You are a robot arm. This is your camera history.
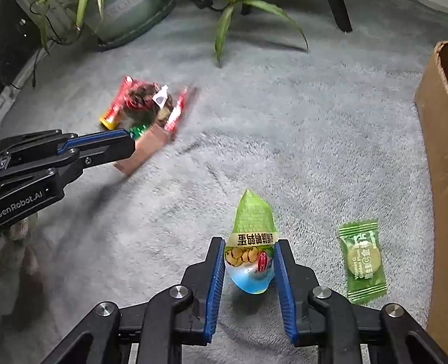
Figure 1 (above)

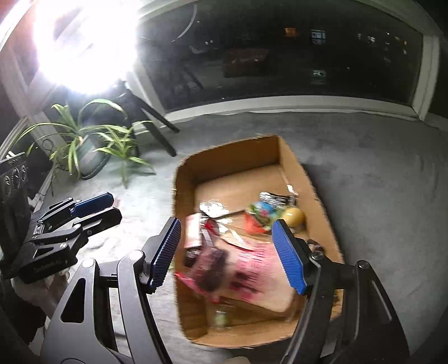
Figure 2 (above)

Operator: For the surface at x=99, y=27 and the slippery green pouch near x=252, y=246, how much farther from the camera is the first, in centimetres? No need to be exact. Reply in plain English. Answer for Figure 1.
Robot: Close to 18 cm.
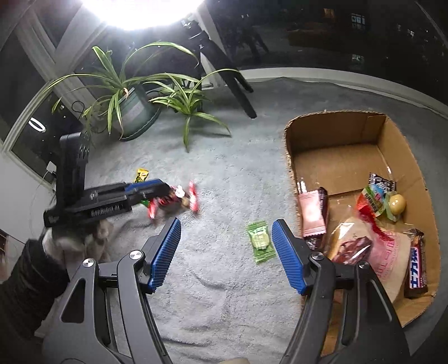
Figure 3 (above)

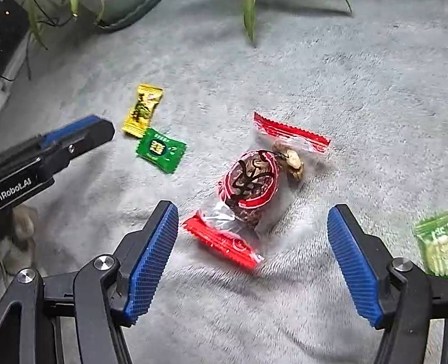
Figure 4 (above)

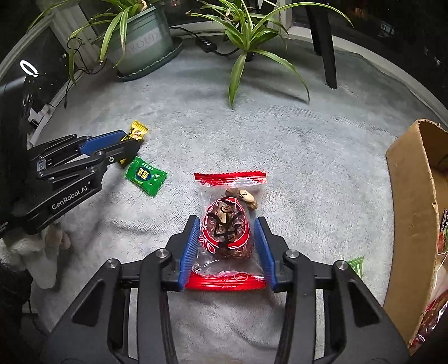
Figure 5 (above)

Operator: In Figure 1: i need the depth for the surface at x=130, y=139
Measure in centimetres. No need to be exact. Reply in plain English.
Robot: Looks like 17 cm.
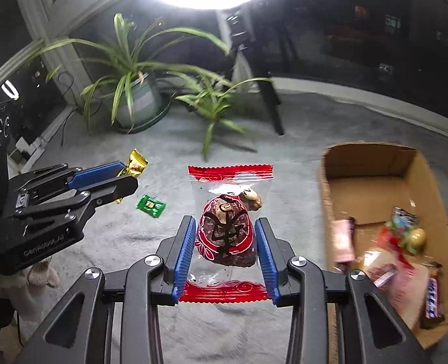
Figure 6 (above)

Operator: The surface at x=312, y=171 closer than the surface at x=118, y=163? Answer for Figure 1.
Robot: yes
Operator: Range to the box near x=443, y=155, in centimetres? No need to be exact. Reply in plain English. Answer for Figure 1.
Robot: Roughly 9 cm.
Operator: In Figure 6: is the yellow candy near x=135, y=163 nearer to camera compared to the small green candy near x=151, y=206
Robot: yes
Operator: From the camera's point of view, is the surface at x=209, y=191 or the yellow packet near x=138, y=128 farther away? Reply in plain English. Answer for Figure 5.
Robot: It's the yellow packet near x=138, y=128.
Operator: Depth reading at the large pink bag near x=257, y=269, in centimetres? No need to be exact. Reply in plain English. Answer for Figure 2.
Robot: Roughly 16 cm from the viewpoint.
